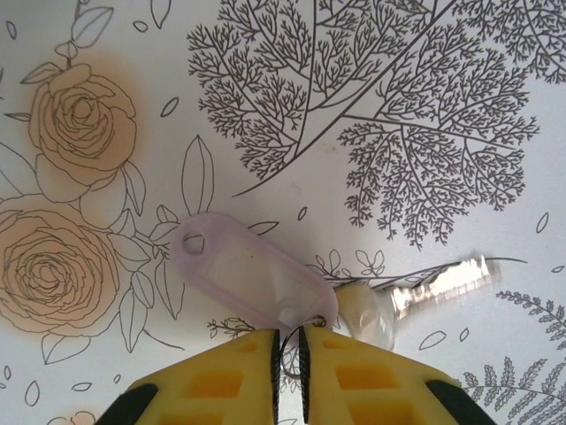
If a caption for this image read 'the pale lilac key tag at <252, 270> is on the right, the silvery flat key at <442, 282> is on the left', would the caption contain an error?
yes
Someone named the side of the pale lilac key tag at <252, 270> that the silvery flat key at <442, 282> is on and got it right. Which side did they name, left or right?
right
